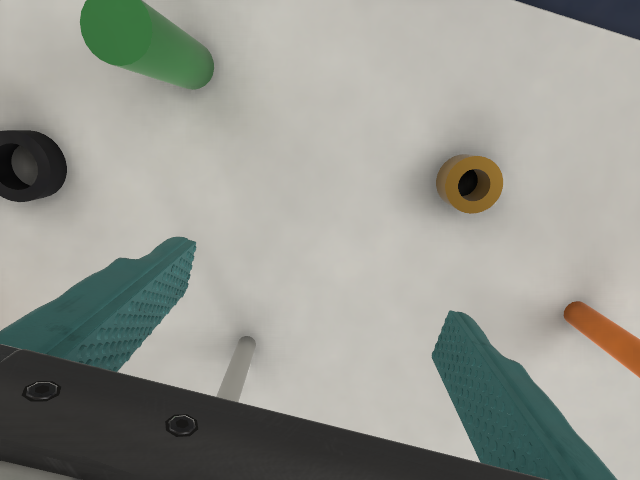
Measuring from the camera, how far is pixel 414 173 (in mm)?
254

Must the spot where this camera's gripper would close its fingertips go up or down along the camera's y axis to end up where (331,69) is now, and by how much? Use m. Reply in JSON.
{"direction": "up", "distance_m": 0.123}

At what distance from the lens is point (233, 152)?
252mm

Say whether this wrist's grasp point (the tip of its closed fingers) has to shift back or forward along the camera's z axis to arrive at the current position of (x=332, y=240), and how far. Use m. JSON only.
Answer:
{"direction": "forward", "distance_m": 0.081}

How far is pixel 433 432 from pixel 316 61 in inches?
10.08

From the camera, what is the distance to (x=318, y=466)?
0.063 meters

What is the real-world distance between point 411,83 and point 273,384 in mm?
211

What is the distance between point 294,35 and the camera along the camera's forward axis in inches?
9.29

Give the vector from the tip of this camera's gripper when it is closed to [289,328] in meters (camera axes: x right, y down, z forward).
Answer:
(-0.019, 0.032, 0.096)

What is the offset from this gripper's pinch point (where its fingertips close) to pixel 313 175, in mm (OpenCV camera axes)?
(-3, -65, 71)

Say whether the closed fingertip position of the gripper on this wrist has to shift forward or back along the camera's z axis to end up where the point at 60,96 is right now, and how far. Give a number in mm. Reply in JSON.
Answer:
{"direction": "forward", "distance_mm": 61}

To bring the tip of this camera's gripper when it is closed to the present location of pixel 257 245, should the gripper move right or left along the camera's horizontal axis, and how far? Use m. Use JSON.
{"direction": "left", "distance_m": 0.038}

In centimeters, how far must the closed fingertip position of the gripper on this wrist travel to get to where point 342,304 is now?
9.4

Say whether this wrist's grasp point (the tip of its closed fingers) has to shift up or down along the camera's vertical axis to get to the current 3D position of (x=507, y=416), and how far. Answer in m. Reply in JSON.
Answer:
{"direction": "down", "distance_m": 0.024}

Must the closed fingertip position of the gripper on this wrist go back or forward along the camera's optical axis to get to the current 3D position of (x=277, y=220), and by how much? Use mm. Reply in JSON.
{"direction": "forward", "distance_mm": 78}

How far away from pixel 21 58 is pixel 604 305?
0.382 m

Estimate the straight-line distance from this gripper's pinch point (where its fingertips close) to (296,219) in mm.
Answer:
88

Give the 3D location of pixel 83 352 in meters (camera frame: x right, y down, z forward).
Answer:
(-0.053, 0.025, 0.095)

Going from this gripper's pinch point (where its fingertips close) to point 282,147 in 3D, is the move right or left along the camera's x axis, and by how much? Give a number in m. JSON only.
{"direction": "left", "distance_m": 0.021}

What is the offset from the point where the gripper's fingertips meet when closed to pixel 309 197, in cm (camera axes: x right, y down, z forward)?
(-0.5, -5.2, 7.4)
